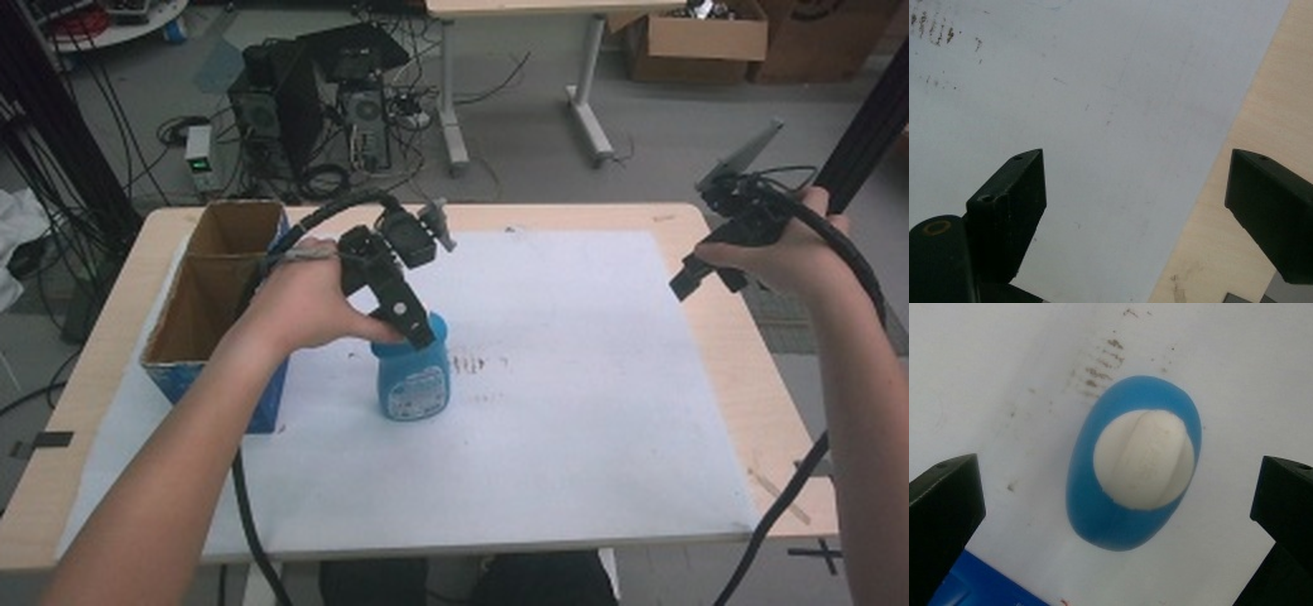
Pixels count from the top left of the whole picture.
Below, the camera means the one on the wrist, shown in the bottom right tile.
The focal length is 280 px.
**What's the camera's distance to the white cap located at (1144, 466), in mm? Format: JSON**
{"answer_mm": 84}

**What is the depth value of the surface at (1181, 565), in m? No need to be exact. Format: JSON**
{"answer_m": 0.28}

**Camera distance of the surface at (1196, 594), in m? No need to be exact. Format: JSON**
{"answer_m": 0.29}

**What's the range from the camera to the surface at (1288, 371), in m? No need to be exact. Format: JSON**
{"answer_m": 0.27}

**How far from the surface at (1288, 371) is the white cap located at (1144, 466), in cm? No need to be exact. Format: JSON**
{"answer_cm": 26}

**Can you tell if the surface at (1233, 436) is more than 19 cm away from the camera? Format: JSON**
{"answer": true}

